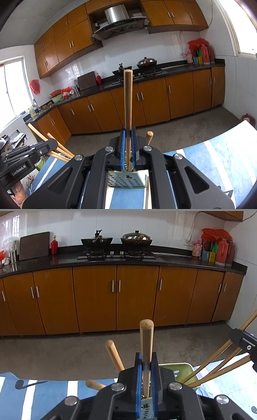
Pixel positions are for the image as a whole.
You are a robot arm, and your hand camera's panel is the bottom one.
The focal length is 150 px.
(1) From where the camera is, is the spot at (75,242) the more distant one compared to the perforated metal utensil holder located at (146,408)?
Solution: yep
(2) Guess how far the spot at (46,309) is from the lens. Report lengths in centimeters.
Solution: 131.5 centimeters
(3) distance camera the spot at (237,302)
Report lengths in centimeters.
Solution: 163.7 centimeters
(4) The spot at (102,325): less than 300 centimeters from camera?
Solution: yep
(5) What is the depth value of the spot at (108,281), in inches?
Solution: 51.1 inches
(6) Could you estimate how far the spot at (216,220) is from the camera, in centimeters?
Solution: 161.4 centimeters
